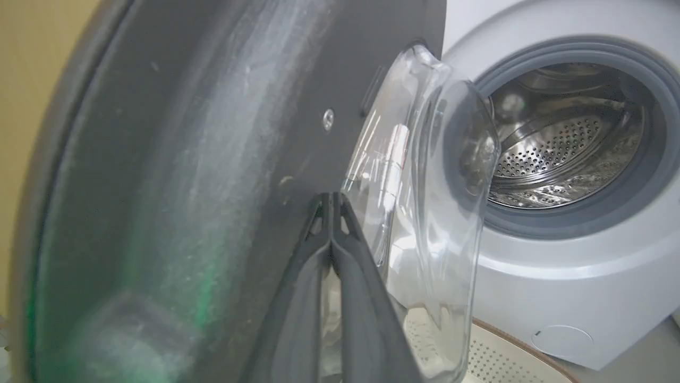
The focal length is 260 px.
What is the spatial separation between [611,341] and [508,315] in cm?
20.6

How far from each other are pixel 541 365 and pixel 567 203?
296 mm

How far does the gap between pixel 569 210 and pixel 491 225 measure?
131mm

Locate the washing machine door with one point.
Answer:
(185, 186)

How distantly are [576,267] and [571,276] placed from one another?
0.020 metres

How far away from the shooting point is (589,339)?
51.1 centimetres

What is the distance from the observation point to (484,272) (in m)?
0.523

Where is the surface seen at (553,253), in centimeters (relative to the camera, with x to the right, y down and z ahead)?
(40.6, 12.7, 46.7)

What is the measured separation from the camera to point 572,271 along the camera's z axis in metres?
0.459

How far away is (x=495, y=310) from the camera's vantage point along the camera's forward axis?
56.6cm

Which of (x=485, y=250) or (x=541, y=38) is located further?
(x=485, y=250)

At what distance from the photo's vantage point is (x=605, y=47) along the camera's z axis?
1.031ft

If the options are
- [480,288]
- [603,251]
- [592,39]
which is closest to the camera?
[592,39]

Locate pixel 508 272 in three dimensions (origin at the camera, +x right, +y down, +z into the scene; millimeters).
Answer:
(343, 174, 506)

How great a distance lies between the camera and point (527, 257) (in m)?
0.491

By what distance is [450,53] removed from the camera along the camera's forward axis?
0.384m

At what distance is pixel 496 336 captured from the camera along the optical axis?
1.588ft

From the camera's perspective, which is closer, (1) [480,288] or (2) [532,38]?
(2) [532,38]
